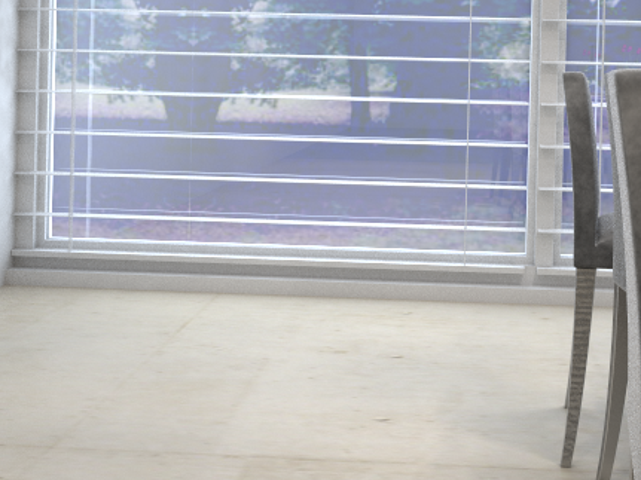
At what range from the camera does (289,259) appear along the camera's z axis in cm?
447

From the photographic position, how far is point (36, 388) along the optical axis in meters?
3.12

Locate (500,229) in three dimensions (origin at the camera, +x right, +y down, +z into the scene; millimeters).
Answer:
(598, -35, 4373)

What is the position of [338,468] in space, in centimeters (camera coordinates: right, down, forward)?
(4, 43, 255)

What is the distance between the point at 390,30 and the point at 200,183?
2.77 feet

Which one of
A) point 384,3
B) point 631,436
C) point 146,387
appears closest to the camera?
point 631,436

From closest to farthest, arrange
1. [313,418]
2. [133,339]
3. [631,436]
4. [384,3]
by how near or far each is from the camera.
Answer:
[631,436] → [313,418] → [133,339] → [384,3]

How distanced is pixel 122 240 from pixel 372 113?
98 cm

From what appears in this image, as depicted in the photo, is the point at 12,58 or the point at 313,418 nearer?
the point at 313,418

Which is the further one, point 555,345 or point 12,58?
point 12,58

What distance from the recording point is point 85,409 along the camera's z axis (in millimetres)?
2948

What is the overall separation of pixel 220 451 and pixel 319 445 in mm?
198

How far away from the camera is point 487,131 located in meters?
4.44

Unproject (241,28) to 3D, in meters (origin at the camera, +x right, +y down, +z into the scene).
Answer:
(-0.27, -0.73, 4.50)

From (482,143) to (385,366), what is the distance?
1.21m

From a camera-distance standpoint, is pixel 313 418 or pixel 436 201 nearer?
pixel 313 418

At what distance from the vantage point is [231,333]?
378 cm

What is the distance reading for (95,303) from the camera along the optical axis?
4.20 m

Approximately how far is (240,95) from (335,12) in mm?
434

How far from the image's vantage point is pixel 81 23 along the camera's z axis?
456 centimetres

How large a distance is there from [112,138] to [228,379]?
1601 mm

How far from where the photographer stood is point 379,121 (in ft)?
14.7

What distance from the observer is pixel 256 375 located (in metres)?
3.29
